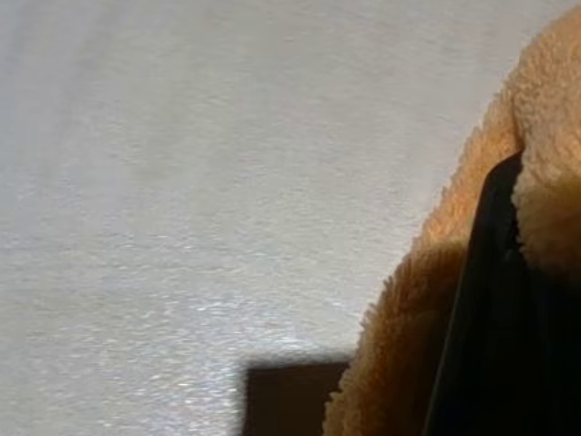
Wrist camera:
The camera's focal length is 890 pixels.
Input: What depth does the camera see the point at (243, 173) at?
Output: 0.168 meters.
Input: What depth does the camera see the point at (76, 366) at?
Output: 0.166 meters.
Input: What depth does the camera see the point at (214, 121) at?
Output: 0.172 meters.
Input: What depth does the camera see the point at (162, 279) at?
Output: 0.167 meters.
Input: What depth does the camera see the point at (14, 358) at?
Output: 0.169 meters.
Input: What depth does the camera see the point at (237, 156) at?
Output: 0.169 meters.
